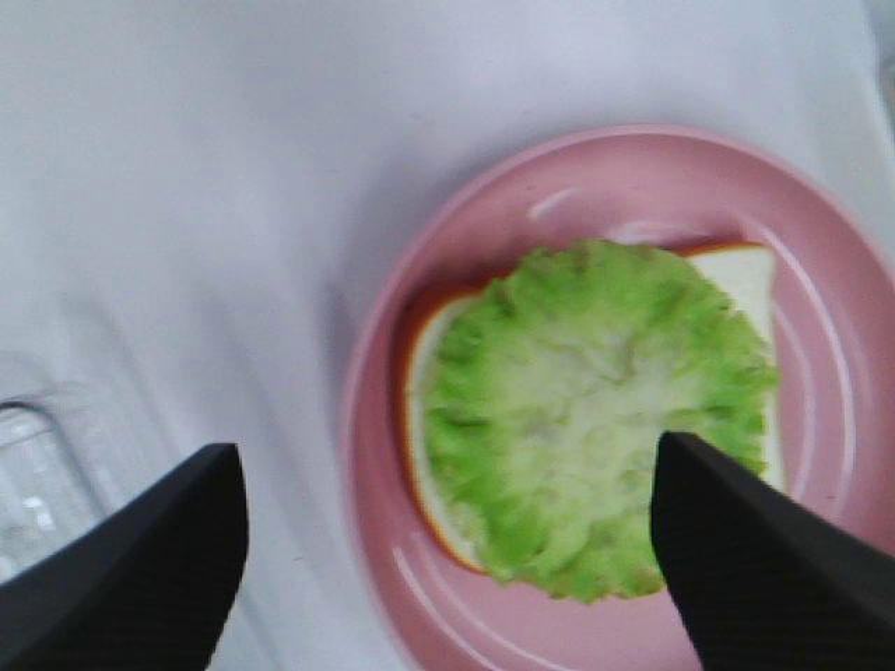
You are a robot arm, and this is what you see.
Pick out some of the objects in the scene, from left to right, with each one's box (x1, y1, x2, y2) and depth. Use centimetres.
- pink plate: [343, 126, 895, 671], 24.9 cm
- white bread slice: [403, 243, 785, 572], 23.4 cm
- green lettuce leaf: [425, 240, 776, 603], 21.2 cm

